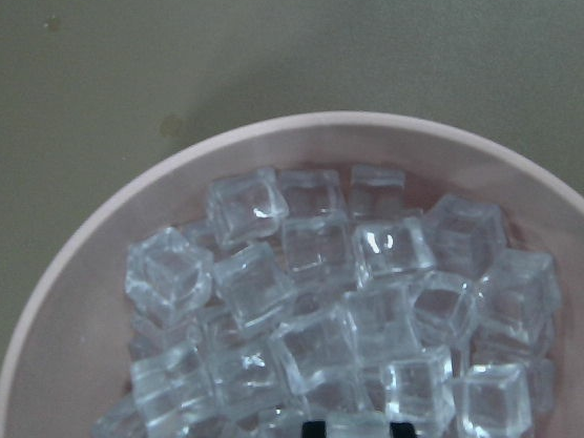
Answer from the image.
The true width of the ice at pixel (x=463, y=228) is 2.9 centimetres.
